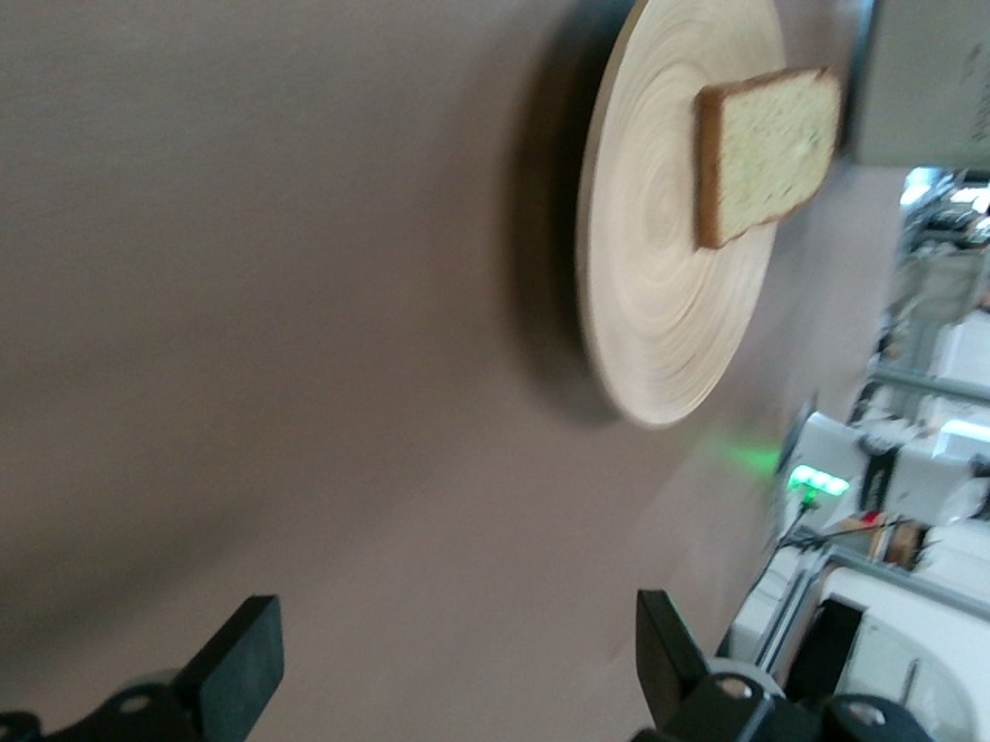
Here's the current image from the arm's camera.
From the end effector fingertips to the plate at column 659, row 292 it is 0.30 meters.
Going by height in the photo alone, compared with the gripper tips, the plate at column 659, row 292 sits higher.
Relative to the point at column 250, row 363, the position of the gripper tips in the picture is lower.
